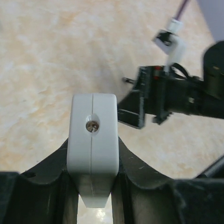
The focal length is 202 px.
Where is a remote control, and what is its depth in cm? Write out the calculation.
Location: (92, 135)
Edges: (67, 150), (118, 150)
Size in the image = 118 - 67 = 51 px
Physical size ≈ 2.1 cm
Distance = focal length × physical size / size in the image = 202 × 2.1 / 51 = 8.3 cm
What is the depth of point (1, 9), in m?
0.37
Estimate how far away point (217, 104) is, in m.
0.29
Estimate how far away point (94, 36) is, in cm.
46.1
